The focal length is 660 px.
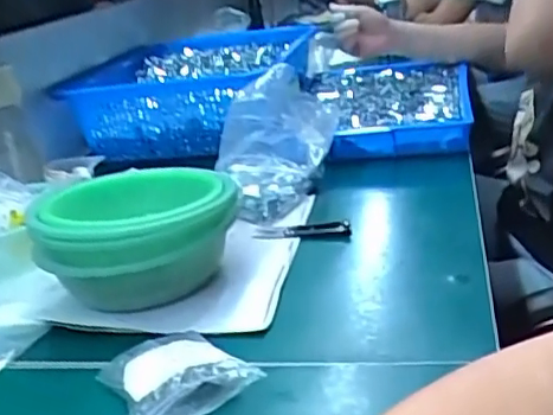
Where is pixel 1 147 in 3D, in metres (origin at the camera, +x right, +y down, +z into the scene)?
(-0.332, -0.072, 0.803)

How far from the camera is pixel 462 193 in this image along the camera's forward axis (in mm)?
725

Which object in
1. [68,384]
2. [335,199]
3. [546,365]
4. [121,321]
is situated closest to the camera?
[546,365]

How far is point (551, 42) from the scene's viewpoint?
0.703m

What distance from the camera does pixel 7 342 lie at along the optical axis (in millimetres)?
567

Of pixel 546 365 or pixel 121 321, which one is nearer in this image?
pixel 546 365

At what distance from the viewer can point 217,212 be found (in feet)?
1.835

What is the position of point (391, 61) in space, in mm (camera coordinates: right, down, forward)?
(202, -258, 1168)

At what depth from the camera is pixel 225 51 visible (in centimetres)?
121.3

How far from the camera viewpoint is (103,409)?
1.520 ft

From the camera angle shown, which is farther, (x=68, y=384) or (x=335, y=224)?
(x=335, y=224)

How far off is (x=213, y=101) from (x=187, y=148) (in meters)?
0.081

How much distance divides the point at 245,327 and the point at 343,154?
0.368 metres

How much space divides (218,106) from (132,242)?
45.6 cm

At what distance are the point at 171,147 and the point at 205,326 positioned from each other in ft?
1.602

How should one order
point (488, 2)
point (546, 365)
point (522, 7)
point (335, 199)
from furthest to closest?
point (488, 2), point (335, 199), point (522, 7), point (546, 365)

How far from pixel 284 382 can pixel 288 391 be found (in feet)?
0.036

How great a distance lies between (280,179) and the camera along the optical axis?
758 millimetres

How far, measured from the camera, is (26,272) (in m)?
0.656

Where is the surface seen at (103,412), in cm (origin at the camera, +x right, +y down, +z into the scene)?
(-11.9, 14.1, 45.8)

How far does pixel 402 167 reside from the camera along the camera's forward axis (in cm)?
83.6

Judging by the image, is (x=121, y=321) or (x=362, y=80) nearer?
(x=121, y=321)

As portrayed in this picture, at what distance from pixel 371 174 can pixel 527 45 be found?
24.0 cm
